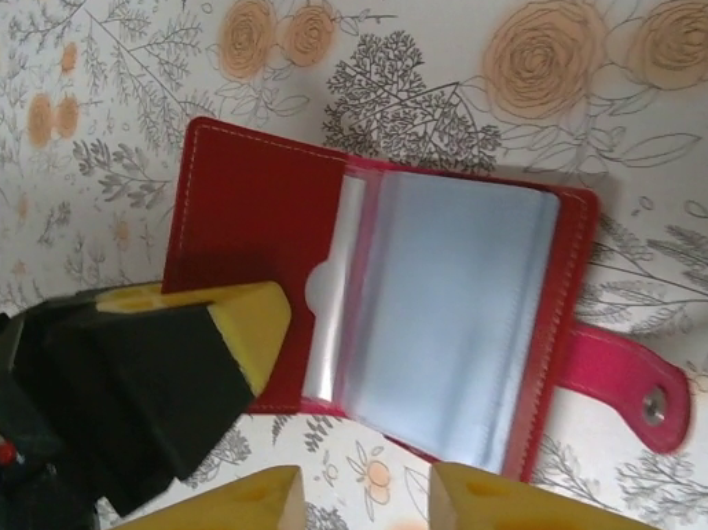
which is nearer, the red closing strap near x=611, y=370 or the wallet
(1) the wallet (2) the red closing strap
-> 2
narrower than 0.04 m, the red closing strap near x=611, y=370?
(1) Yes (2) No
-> 1
